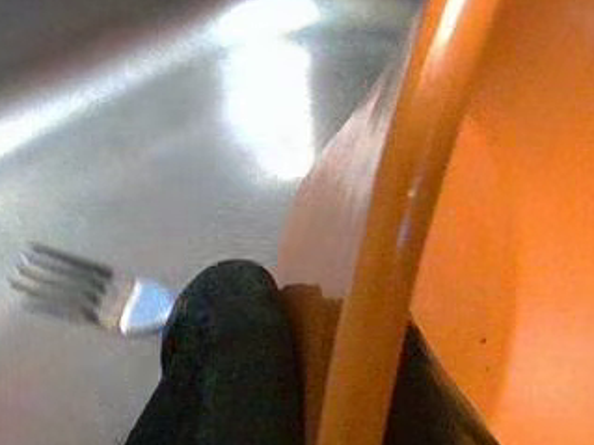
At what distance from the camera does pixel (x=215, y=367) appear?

~70 millimetres.

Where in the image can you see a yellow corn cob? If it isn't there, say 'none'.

none

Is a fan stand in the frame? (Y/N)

N.

